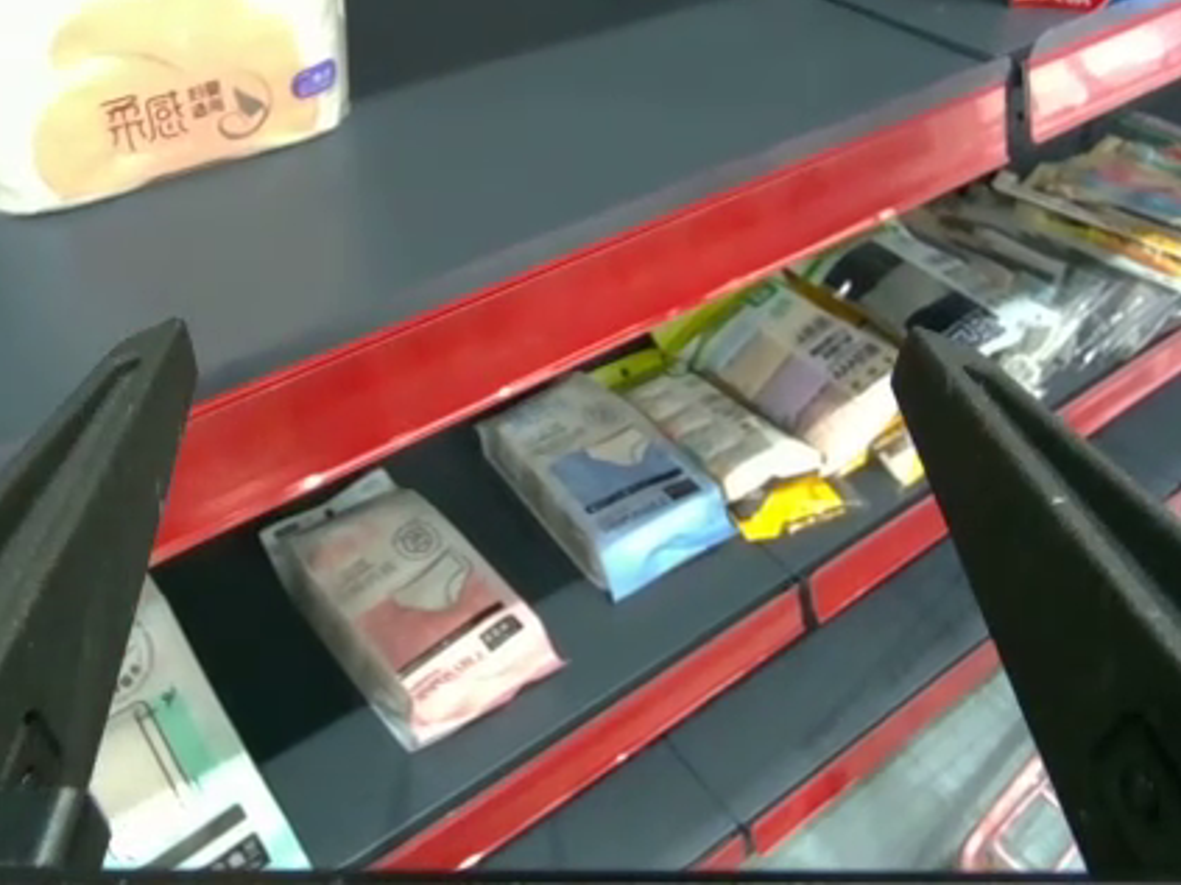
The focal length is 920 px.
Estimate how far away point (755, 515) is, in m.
0.76
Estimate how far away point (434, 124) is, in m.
0.40
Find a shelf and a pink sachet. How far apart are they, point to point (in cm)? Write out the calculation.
Shelf: pixel (512, 160), depth ≈ 37.4 cm
Pink sachet: pixel (414, 612), depth ≈ 66.6 cm
Difference in the image plane ≈ 26.1 cm
Depth difference = 66.6 − 37.4 = 29.2 cm
Total distance = √(difference in the image plane² + depth difference²) = √(26.1² + 29.2²) = 39.2 cm
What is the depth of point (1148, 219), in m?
1.02
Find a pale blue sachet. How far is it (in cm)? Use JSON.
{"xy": [610, 484], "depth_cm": 73.9}
